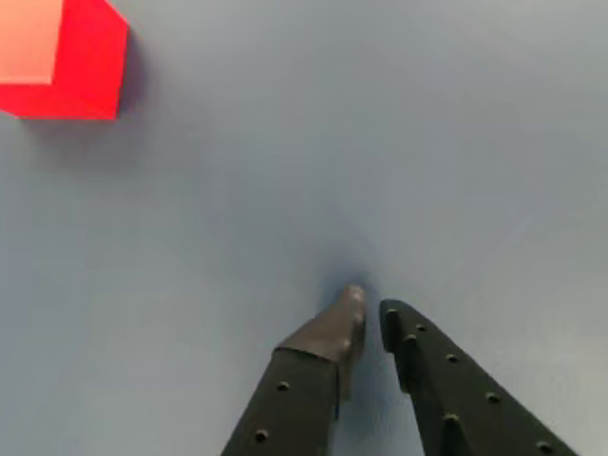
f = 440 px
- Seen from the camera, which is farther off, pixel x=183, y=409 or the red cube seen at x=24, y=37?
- Pixel x=183, y=409
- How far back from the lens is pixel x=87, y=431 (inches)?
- Approx. 5.5 inches
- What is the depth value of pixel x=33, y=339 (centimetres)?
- Approx. 14.2 centimetres
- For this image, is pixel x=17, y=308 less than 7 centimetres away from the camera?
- No
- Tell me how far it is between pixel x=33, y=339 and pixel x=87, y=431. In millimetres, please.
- Approx. 32 millimetres
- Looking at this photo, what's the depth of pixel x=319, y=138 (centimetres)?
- Approx. 13.8 centimetres
